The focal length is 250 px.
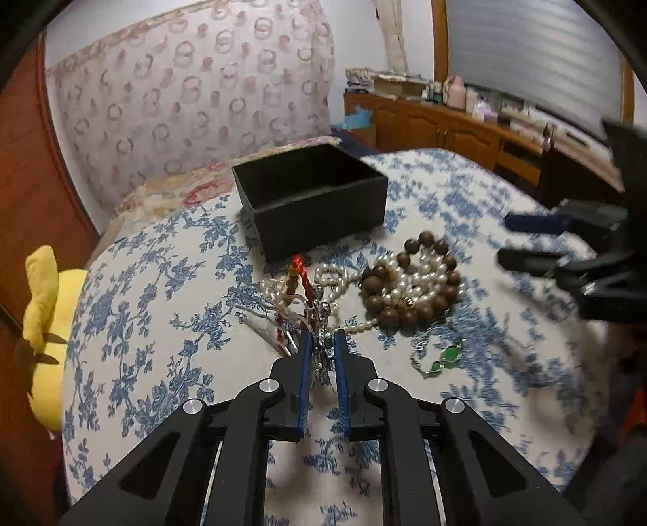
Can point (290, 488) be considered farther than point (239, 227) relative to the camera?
No

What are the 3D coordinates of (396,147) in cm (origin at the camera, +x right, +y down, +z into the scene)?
(54.6, -95.8, 162.8)

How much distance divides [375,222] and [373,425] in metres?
0.211

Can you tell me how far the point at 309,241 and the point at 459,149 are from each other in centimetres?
142.4

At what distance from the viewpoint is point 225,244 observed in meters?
0.252

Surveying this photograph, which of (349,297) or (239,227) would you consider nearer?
(349,297)

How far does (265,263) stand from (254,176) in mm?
124

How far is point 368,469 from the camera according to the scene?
0.107 metres

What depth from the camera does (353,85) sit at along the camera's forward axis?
174.8cm

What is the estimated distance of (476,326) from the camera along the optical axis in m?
0.164

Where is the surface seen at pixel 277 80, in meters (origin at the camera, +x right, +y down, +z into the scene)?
(-0.374, -1.581, 1.536)

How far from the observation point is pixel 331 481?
0.104 m

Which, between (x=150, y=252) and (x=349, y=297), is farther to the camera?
(x=150, y=252)

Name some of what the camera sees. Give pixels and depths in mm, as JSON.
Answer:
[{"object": "black box", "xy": [311, 198], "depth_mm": 196}]

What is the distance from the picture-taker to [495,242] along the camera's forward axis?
229mm

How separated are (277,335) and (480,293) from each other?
17.2 cm

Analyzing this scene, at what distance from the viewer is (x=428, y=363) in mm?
150

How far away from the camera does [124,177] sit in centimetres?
142.0
